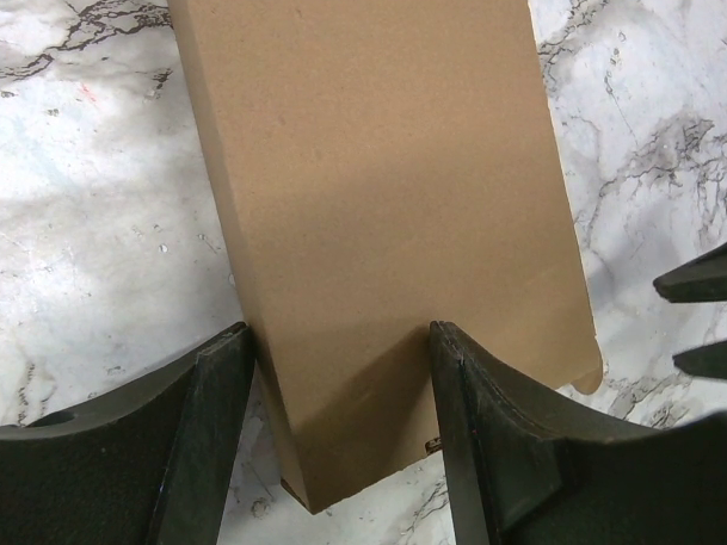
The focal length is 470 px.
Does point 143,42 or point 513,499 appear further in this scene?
point 143,42

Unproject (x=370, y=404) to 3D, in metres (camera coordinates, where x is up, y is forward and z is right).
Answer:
(-0.040, 0.140, 0.002)

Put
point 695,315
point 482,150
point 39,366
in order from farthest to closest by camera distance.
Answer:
point 695,315
point 482,150
point 39,366

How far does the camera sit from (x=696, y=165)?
0.964 feet

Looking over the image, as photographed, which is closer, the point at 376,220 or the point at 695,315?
the point at 376,220

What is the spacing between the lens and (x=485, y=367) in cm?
10.2

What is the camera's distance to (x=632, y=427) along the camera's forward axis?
0.068 meters

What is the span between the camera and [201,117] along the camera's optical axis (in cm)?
14.0

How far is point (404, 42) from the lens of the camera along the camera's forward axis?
152 mm

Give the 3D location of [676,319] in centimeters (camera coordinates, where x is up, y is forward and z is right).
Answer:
(-2.7, 27.3, 18.4)

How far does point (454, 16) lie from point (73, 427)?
16.3cm

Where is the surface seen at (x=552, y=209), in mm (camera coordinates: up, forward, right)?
(24, 178, 72)

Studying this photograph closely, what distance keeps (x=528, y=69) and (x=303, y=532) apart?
7.32 inches

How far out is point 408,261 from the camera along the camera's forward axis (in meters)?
0.149

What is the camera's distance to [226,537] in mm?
147

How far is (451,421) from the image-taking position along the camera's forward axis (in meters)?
0.114

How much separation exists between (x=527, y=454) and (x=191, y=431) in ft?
0.208

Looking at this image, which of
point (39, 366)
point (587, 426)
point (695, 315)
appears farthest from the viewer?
point (695, 315)

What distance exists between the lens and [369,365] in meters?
0.141

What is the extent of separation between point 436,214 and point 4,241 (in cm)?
12.5

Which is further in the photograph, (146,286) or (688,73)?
(688,73)

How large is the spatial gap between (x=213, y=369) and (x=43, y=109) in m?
0.091

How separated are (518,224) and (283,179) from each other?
0.289ft
